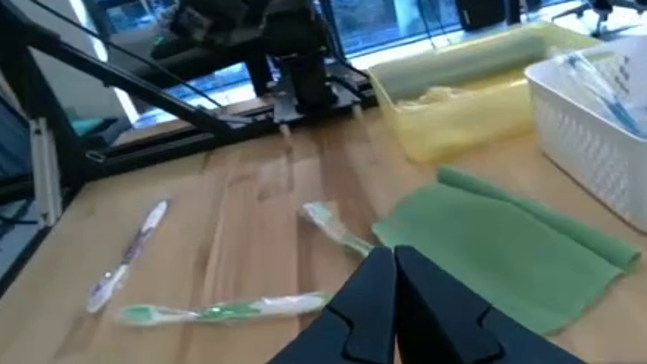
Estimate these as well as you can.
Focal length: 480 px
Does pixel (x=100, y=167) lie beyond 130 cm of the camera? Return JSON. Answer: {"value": false}
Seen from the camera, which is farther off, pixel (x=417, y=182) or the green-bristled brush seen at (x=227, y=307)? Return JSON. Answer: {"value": "pixel (x=417, y=182)"}
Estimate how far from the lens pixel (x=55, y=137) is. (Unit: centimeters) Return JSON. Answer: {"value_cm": 67.4}
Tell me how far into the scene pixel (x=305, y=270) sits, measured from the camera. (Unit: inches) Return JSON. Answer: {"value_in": 16.4}
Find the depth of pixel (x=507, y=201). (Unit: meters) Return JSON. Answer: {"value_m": 0.395}
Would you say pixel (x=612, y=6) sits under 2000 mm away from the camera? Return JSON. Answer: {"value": false}
